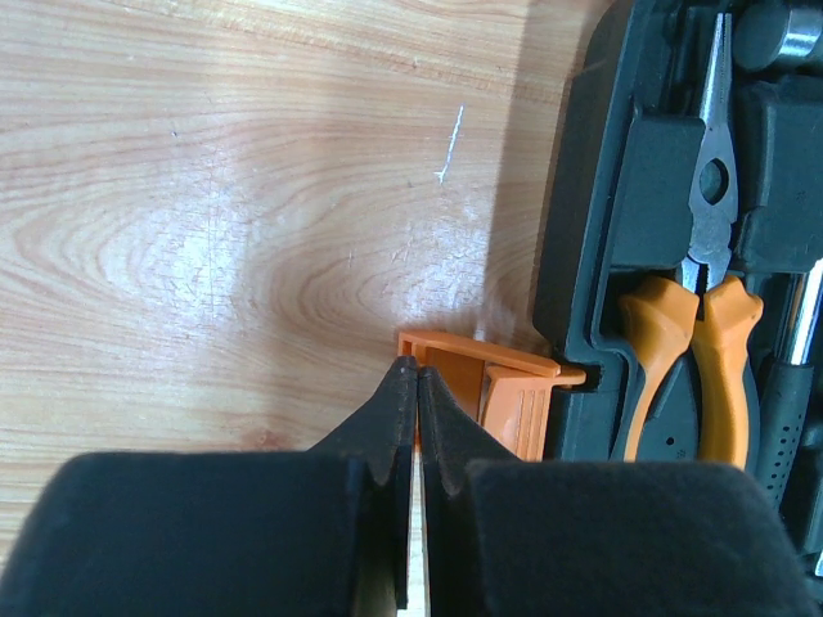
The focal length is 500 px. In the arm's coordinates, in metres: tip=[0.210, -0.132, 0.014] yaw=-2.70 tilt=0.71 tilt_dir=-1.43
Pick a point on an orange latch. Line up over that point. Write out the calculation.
Orange latch: pixel (524, 378)
Spot straight below the gripper: (411, 367)
Gap right in the image ≈ 0.022 m
Gap up in the image ≈ 0.006 m, ignoring height (the point only appears below the landing spot because of the viewpoint)
Image right, in the arm's axes = (cos(yaw), sin(yaw)) = (cos(-2.70), sin(-2.70)) = (-0.904, -0.427)
Image up, in the arm's axes = (-sin(yaw), cos(yaw)) = (0.427, -0.904)
Move = gap right * image right + gap up * image up = 0.022 * (-0.904, -0.427) + 0.006 * (0.427, -0.904) = (-0.017, -0.015) m
New position = tip + move = (0.210, -0.132) + (-0.017, -0.015) = (0.193, -0.147) m
Distance to move = sqrt((-0.017)^2 + (-0.015)^2) = 0.023 m
Lined up before moving (within 0.02 m)? 0.023 >= 0.02, so no
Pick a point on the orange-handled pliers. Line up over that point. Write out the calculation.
Orange-handled pliers: pixel (664, 324)
Spot straight below the gripper: (411, 367)
Gap right in the image ≈ 0.064 m
Gap up in the image ≈ 0.018 m
Image right, in the arm's axes = (cos(yaw), sin(yaw)) = (cos(-2.70), sin(-2.70)) = (-0.904, -0.427)
Image up, in the arm's axes = (-sin(yaw), cos(yaw)) = (0.427, -0.904)
Move = gap right * image right + gap up * image up = 0.064 * (-0.904, -0.427) + 0.018 * (0.427, -0.904) = (-0.050, -0.044) m
New position = tip + move = (0.210, -0.132) + (-0.050, -0.044) = (0.160, -0.176) m
Distance to move = sqrt((-0.050)^2 + (-0.044)^2) = 0.067 m
Lined up before moving (within 0.02 m)? 0.067 >= 0.02, so no
